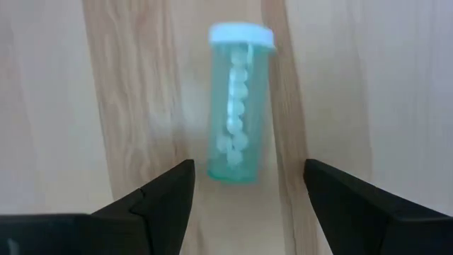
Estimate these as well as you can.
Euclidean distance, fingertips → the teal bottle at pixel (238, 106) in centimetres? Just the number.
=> 3.0
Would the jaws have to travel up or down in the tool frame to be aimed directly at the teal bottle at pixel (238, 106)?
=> up
